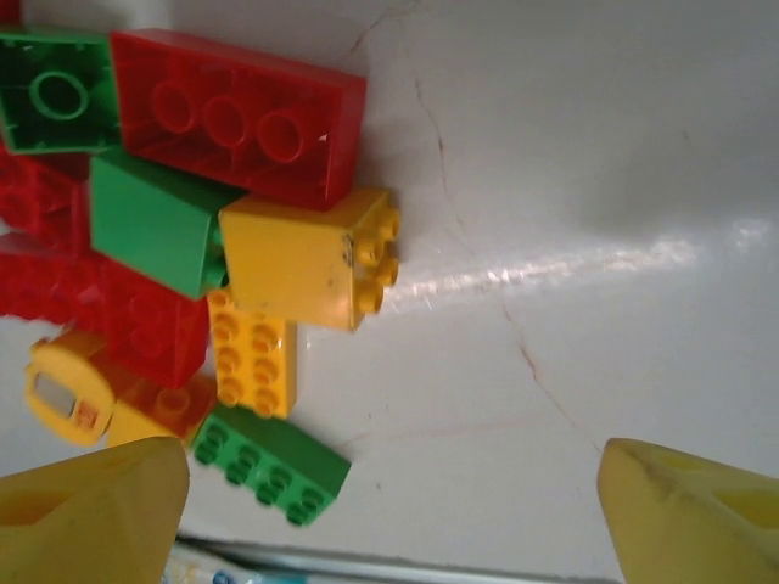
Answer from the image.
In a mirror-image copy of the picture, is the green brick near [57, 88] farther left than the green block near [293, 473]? no
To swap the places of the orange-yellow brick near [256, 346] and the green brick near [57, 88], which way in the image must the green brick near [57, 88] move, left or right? right
